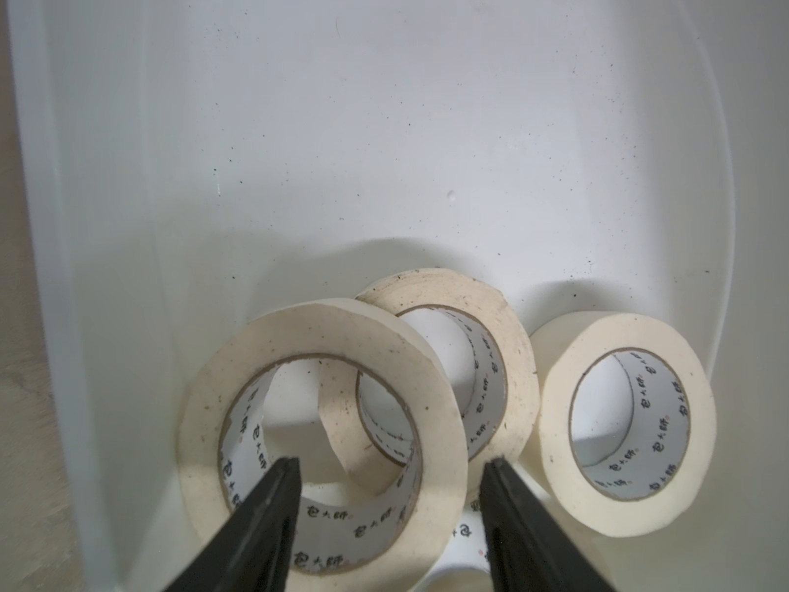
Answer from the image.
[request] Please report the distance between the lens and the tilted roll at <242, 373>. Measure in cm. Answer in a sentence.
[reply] The tilted roll at <242, 373> sits about 12.6 cm away.
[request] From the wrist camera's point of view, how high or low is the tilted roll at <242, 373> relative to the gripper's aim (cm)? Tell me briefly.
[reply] A correction of 0.4 cm up.
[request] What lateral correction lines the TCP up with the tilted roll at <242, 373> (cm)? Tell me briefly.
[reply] About 5.8 cm to the left.
